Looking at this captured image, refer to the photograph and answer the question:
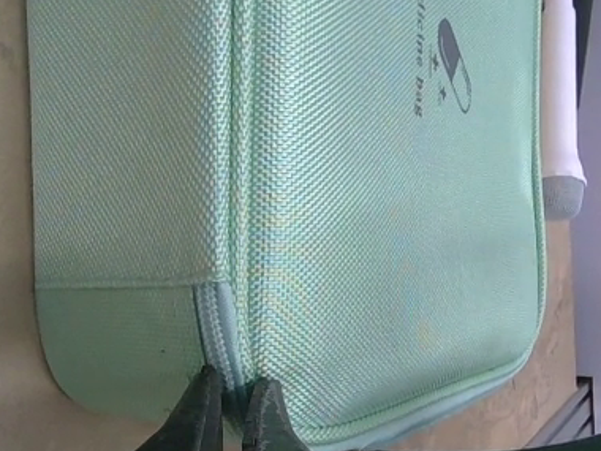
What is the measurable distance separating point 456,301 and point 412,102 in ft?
0.240

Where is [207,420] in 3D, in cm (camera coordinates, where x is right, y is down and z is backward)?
(-1.7, 3.6, -11.0)

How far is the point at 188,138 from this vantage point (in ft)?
0.497

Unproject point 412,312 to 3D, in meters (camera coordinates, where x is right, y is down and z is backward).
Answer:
(0.036, 0.029, -0.202)

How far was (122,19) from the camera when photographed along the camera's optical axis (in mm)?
165

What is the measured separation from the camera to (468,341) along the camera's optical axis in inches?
9.11

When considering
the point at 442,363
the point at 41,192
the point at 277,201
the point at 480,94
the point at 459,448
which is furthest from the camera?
the point at 459,448

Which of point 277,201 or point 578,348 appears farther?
point 578,348

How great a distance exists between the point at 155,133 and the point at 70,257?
4.8cm

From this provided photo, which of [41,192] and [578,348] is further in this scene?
[578,348]

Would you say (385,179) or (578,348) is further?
(578,348)

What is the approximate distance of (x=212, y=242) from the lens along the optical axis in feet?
0.481

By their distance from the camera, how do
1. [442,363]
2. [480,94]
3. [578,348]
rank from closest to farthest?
[442,363] → [480,94] → [578,348]

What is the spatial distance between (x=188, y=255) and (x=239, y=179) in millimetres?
22

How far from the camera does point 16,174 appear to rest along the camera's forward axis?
19.4 cm

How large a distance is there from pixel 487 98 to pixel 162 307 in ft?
0.553

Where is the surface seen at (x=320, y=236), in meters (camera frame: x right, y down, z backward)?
(0.005, 0.003, -0.165)

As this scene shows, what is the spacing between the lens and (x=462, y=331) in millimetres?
228

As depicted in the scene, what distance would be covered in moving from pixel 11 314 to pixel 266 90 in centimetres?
10.8

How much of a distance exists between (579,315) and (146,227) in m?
0.679

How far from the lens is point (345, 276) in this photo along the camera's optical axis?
6.83 inches

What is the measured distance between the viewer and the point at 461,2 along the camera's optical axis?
0.791 feet

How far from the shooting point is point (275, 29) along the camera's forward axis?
0.157 meters
